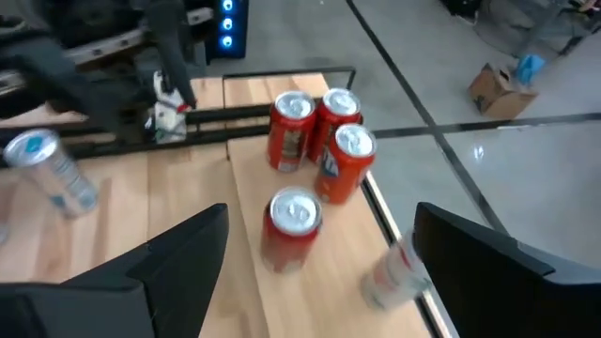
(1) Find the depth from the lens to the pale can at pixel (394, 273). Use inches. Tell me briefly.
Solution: The pale can at pixel (394, 273) sits about 12 inches away.
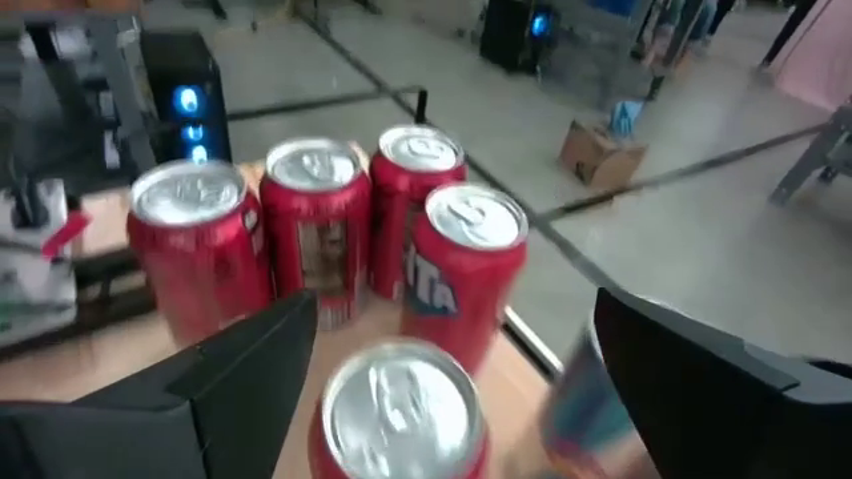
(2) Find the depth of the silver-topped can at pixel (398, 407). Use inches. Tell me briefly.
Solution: The silver-topped can at pixel (398, 407) sits about 6 inches away.
